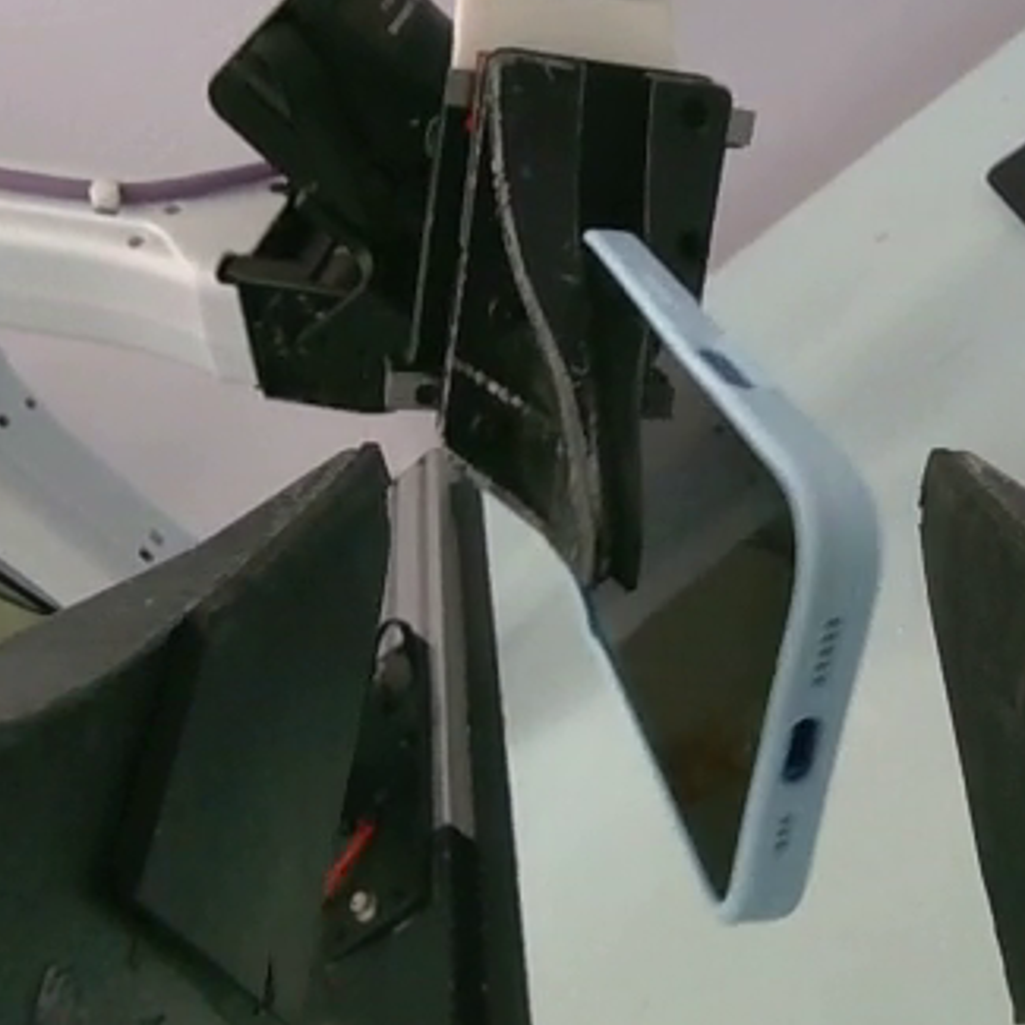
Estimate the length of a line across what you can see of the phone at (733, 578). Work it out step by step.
True size ≈ 8.9 cm
Endpoints: (733, 345), (733, 919)
Size in the image = 919 - 345 = 574 px
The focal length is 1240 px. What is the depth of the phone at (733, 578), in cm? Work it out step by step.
Distance = focal length × true size / size in the image = 1240 × 8.9 / 574 = 19.2 cm
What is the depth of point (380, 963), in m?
0.60
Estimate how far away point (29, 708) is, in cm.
7.2
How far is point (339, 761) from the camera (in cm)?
12.5
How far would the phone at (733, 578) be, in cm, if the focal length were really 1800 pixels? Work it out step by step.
Distance = focal length × true size / size in the image = 1800 × 8.9 / 574 = 27.9 cm
